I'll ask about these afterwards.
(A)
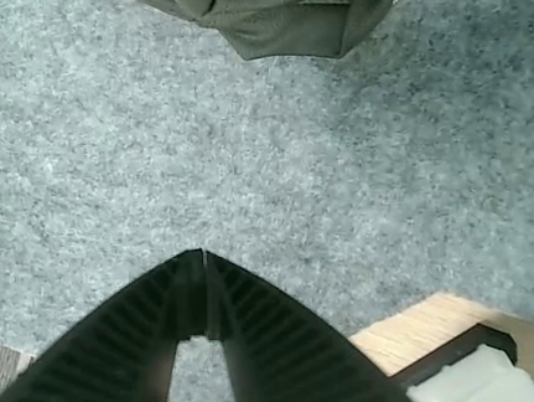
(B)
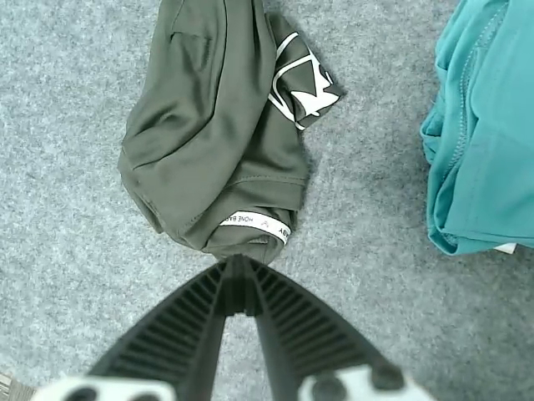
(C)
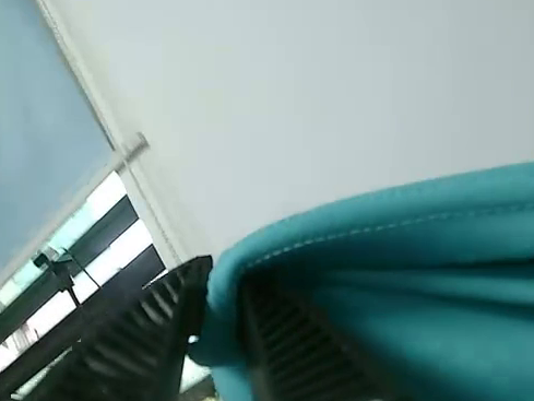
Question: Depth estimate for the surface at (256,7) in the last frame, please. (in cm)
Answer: 68.1 centimeters

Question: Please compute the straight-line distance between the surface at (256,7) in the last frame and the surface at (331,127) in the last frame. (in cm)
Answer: 20.8 centimeters

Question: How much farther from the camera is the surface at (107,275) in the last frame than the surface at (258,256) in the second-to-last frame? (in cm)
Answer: 84.2 centimeters

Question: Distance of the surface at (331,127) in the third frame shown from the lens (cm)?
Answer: 62.2 centimeters

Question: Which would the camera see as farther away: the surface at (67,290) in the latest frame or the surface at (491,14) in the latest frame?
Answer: The surface at (67,290) in the latest frame

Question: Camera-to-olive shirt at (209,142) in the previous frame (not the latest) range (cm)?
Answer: 23.8 centimeters

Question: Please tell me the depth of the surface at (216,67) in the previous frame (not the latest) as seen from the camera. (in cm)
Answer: 24.0 centimeters

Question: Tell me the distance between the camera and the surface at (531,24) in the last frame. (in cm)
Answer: 52.8 centimeters

